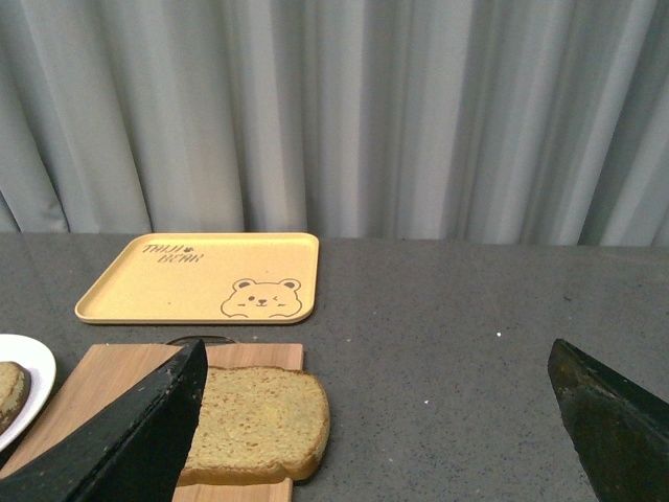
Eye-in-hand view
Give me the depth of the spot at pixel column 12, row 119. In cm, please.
63.2 centimeters
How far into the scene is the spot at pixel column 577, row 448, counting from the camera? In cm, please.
8.9 centimeters
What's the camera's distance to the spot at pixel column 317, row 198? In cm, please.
73.7 centimeters
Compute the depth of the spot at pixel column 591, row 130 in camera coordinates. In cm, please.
61.1 centimeters
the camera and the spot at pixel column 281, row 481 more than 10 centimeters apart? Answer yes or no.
Yes
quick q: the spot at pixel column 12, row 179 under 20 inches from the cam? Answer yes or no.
No
